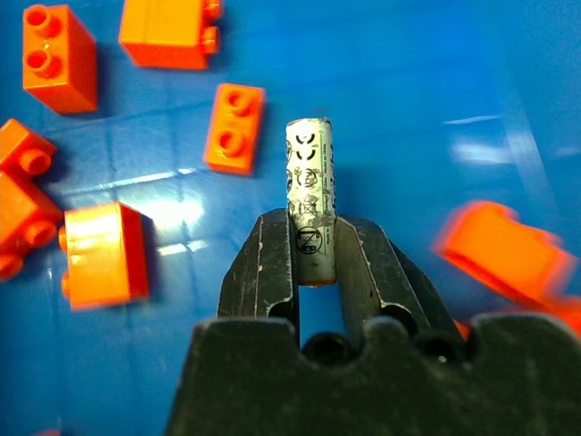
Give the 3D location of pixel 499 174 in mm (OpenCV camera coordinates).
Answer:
(77, -15, 128)

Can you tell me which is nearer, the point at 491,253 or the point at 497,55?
the point at 491,253

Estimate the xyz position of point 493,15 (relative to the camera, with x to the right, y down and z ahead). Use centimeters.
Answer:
(8.4, -8.2, 14.4)

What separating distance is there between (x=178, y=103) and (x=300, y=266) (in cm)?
7.7

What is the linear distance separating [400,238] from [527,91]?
0.270 ft

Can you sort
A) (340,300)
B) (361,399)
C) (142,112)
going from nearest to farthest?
(361,399) < (340,300) < (142,112)

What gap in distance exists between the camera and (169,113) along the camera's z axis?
0.13 m

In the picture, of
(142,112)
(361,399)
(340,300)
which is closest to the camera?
(361,399)

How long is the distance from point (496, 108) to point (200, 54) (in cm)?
11.3

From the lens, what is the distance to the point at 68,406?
0.11 meters

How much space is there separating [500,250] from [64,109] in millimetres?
155

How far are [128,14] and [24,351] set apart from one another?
119 millimetres

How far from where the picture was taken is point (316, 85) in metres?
0.13

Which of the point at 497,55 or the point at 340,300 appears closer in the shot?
the point at 340,300

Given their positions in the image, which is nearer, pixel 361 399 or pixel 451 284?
pixel 361 399

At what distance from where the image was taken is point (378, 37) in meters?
0.14

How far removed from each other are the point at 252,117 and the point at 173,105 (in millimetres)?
34

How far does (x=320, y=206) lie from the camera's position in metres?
0.11

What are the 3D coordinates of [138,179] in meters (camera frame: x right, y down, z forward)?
(-0.053, -0.014, 0.128)

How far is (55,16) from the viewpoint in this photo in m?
0.12

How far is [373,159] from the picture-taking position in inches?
4.90

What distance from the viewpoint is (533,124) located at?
13.3 centimetres

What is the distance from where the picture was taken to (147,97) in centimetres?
13.3
